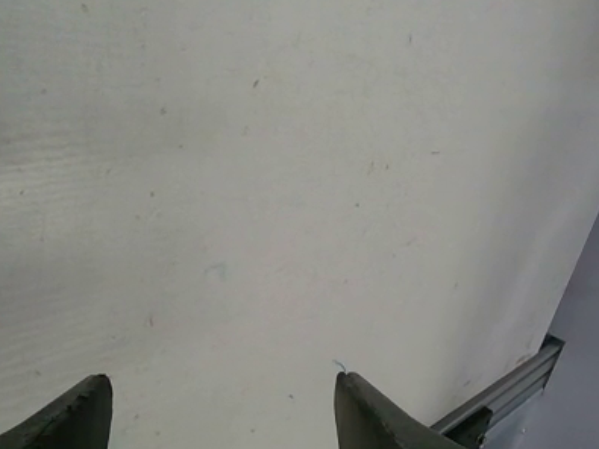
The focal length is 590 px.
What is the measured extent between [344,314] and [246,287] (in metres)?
0.097

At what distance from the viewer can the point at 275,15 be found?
232 mm

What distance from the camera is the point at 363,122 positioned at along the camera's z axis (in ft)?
0.978

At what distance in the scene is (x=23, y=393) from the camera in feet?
0.677

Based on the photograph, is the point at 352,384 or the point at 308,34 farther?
the point at 308,34

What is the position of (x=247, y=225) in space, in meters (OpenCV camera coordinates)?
(-0.023, 0.001, 0.263)

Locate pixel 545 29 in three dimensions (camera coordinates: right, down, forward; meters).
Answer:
(0.158, -0.125, 0.405)

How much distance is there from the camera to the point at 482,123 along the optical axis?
39.2cm

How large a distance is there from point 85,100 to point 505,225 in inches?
15.15

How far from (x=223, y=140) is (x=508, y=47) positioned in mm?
224

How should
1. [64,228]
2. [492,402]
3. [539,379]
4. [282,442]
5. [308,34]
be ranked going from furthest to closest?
[539,379] → [492,402] → [282,442] → [308,34] → [64,228]

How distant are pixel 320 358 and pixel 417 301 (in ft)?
0.335

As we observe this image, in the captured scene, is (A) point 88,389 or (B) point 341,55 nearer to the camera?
(A) point 88,389

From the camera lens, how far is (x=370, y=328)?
388 mm

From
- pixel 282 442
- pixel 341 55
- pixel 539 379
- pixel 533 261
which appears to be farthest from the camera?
pixel 539 379

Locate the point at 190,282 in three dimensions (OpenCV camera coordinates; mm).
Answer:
(-47, 25, 250)

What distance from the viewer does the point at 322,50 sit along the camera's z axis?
258mm

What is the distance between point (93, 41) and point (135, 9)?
0.058 ft

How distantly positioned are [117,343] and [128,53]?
0.366ft

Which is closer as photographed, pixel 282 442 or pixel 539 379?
pixel 282 442

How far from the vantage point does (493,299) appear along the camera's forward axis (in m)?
0.540

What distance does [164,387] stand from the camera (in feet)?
0.861

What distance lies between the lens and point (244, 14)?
22.2cm
